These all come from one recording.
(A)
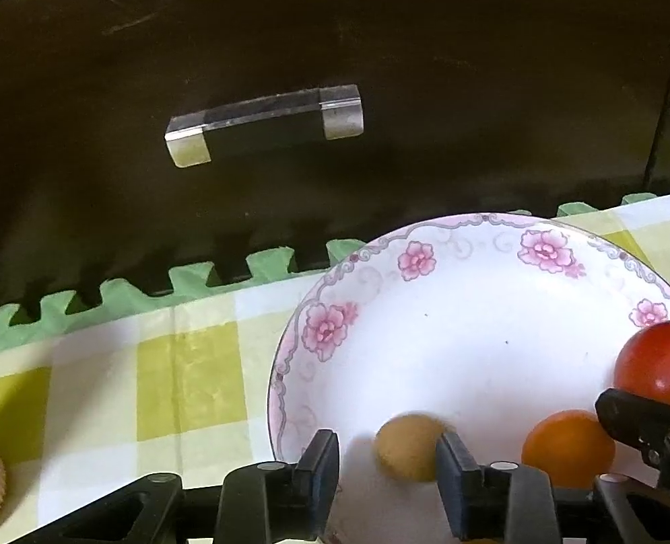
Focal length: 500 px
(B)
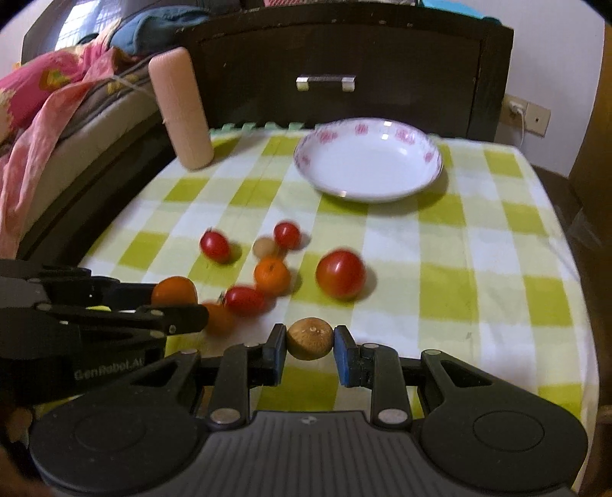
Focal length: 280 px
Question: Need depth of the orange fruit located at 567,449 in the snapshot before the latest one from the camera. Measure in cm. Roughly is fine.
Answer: Approximately 15 centimetres

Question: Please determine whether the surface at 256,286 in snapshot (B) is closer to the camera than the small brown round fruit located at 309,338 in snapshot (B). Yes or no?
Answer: No

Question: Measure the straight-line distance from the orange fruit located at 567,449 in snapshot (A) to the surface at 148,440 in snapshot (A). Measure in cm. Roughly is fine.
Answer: Approximately 18 centimetres

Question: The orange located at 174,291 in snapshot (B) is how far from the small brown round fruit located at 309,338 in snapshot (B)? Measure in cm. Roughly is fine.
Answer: Approximately 10 centimetres

